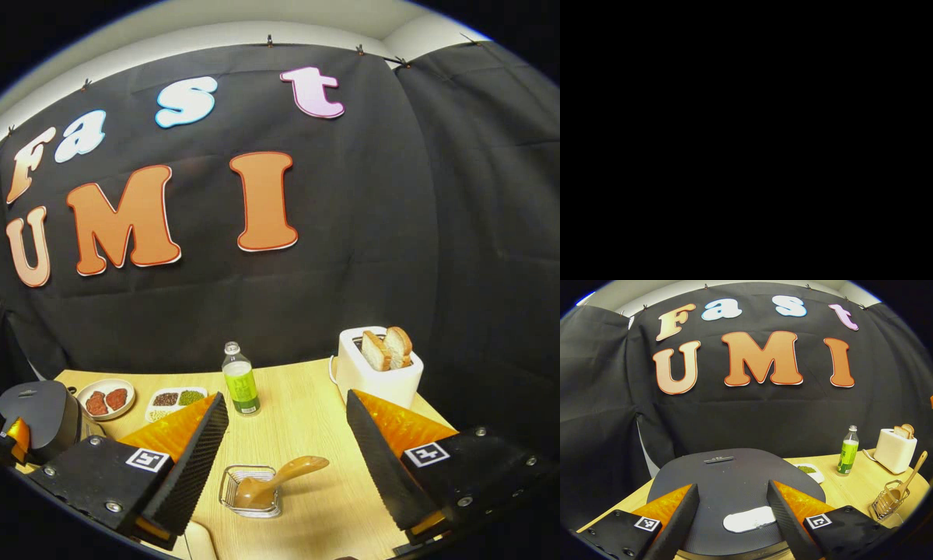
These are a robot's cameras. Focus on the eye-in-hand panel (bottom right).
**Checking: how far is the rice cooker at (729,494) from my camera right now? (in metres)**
About 0.138 metres from the camera.

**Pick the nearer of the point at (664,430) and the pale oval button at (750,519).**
The pale oval button at (750,519) is closer.

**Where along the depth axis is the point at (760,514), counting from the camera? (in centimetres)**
I'd say 10.5 centimetres.

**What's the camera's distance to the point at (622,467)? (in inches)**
Approximately 23.8 inches.

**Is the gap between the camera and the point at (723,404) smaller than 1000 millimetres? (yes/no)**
Yes.

